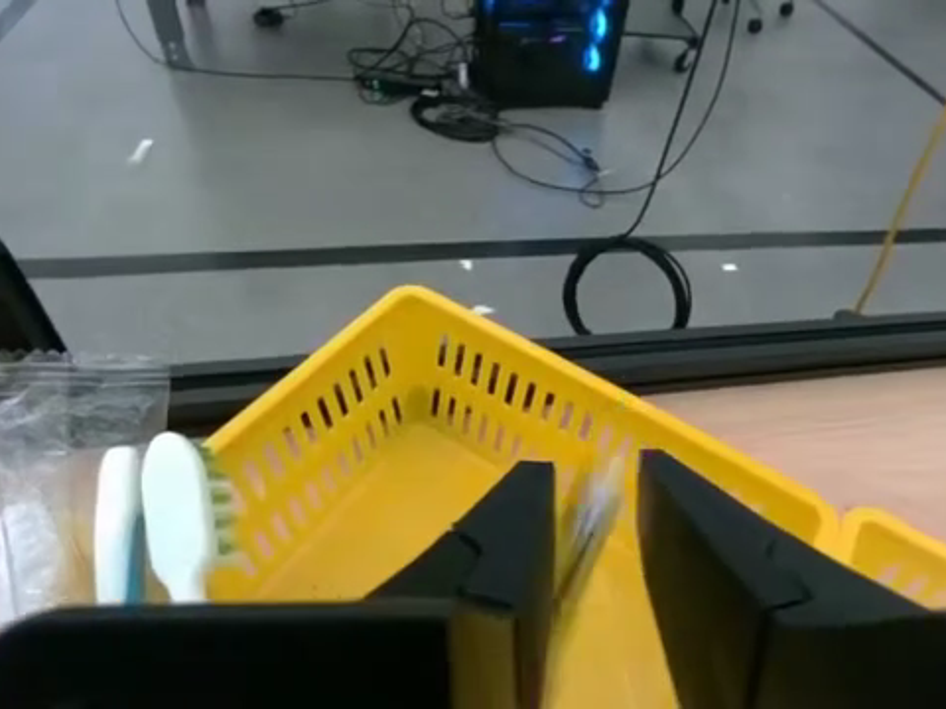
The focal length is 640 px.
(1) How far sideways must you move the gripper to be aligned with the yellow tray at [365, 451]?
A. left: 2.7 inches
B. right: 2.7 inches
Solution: A. left: 2.7 inches
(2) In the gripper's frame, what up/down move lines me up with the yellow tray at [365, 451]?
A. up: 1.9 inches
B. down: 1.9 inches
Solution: B. down: 1.9 inches
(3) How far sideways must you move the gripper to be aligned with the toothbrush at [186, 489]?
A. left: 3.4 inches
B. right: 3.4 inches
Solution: A. left: 3.4 inches
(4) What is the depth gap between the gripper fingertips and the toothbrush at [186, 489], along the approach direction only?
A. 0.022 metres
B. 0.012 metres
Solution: A. 0.022 metres
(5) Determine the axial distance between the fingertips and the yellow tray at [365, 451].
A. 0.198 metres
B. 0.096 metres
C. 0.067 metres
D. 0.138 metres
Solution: B. 0.096 metres
